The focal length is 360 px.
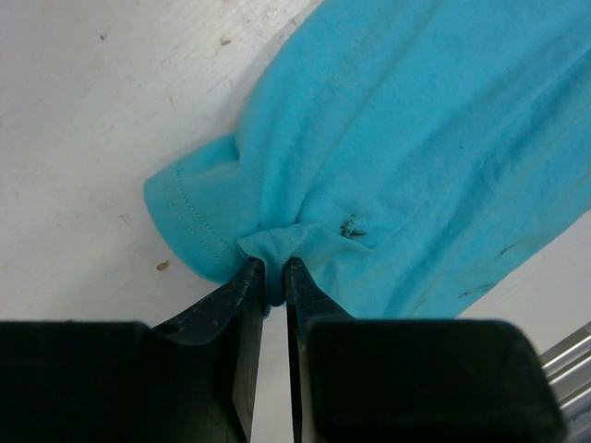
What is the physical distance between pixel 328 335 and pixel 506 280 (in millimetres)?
219

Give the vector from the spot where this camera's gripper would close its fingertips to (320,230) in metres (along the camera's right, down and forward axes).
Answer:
(0.020, -0.014, 0.010)

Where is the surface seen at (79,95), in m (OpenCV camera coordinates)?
(-0.085, -0.053, 0.147)

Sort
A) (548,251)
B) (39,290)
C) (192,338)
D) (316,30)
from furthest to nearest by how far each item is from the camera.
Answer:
(548,251), (39,290), (316,30), (192,338)

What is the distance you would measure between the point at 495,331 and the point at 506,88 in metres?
0.16

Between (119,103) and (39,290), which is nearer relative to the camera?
(119,103)

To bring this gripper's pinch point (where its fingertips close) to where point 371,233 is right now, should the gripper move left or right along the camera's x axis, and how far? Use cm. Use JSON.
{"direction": "right", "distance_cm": 4.3}

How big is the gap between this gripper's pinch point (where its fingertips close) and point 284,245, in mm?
10

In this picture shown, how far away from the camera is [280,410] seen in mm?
222

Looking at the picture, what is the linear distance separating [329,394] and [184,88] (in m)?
0.15

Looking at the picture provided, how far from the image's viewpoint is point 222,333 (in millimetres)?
72

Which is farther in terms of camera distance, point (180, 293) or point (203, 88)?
point (180, 293)

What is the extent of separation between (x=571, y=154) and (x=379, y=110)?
0.305 ft

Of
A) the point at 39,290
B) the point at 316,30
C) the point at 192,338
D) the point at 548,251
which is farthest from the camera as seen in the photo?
the point at 548,251

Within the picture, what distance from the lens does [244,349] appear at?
0.310 feet

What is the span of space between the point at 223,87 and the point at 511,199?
0.14 m

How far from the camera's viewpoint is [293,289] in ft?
0.35

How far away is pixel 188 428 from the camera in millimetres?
57

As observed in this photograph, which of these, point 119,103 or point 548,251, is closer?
point 119,103

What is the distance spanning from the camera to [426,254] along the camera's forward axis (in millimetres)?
175

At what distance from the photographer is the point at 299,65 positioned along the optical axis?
147mm

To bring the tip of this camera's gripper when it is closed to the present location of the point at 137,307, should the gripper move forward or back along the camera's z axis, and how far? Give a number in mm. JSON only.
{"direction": "forward", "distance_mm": 35}

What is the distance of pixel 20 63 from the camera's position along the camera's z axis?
0.14 m

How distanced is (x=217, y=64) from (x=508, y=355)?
0.15 meters

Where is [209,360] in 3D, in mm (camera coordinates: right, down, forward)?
(-12, 21, 56)

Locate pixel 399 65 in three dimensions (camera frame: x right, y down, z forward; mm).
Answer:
(47, -67, 152)

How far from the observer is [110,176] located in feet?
0.53
